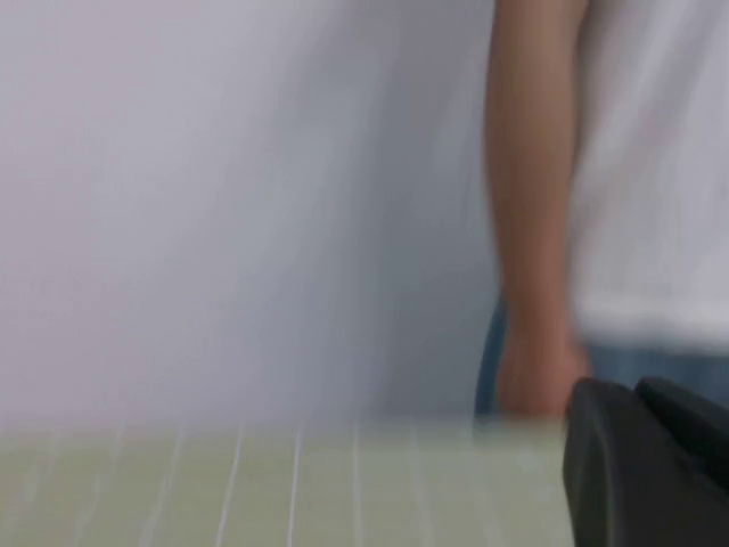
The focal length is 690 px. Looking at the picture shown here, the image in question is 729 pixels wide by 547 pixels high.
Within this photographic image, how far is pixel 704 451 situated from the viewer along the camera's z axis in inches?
3.35

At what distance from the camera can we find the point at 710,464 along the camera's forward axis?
0.082m

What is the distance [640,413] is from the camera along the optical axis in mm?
96

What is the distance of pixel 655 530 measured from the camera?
6.6 cm

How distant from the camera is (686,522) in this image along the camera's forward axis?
0.223 ft
